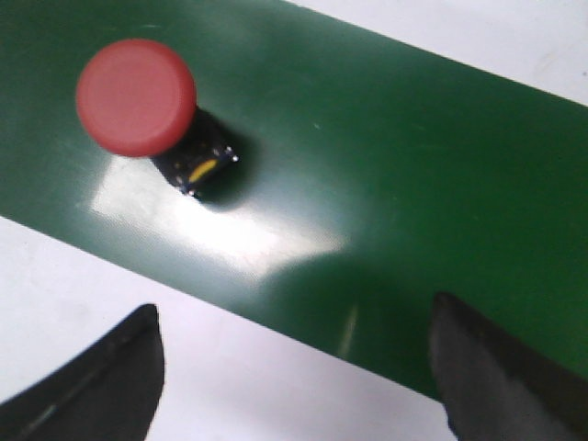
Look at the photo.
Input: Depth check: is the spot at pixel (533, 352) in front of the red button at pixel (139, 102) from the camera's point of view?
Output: Yes.
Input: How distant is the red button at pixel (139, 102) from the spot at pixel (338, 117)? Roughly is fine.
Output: The spot at pixel (338, 117) and the red button at pixel (139, 102) sit about 104 mm from each other.
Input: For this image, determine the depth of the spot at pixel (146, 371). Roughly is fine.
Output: The distance from the camera to the spot at pixel (146, 371) is 103 mm.
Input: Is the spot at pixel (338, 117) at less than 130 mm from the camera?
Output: No.
